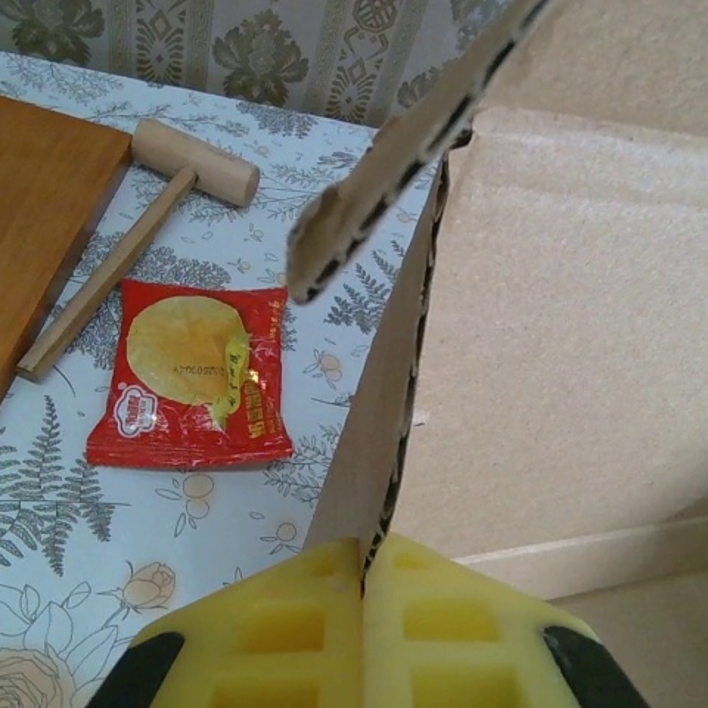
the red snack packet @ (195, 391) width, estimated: 8 cm
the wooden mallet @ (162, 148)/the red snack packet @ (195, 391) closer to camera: the red snack packet
